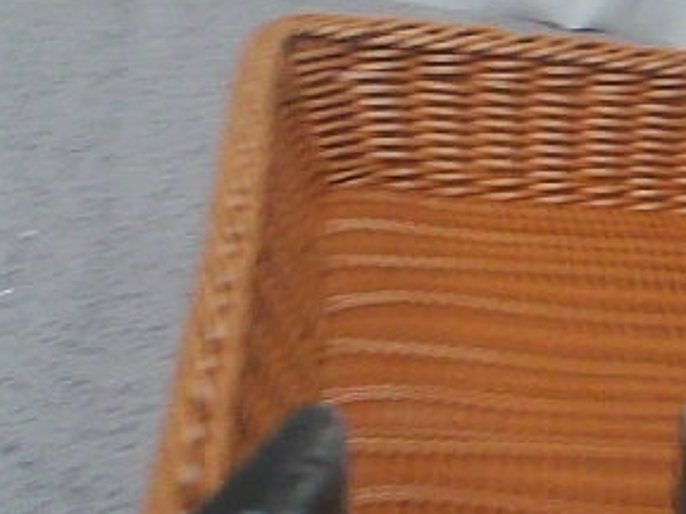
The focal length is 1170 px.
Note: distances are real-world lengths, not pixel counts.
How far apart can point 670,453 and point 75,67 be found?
30.0cm

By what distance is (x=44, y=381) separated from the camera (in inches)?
14.12

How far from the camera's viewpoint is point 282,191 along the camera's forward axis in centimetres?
36.6

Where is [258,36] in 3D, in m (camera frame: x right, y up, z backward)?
(-0.029, 0.077, -0.417)

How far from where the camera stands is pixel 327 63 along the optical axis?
0.424 metres

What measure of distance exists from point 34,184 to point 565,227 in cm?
19.2

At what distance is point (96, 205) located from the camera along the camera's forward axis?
432 mm

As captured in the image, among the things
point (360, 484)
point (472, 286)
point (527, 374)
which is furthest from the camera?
point (472, 286)

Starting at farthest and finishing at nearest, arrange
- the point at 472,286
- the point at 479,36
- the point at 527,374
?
the point at 479,36, the point at 472,286, the point at 527,374

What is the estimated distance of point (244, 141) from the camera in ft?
1.173

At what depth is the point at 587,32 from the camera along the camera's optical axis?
24.38 inches

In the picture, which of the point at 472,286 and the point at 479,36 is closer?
the point at 472,286

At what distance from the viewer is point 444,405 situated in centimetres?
35.1

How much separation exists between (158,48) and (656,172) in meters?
0.228

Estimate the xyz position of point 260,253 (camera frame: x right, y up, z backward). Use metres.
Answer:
(-0.022, 0.001, -0.323)

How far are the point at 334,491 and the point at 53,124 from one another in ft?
1.294

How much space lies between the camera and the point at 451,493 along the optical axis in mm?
324

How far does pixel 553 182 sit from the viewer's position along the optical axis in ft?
1.460

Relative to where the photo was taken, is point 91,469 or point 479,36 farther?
point 479,36

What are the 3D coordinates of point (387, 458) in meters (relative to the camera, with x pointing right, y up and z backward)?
(0.013, -0.056, -0.333)

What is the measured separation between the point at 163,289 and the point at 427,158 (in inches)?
4.30

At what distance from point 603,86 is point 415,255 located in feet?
0.330

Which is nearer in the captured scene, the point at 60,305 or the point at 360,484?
the point at 360,484
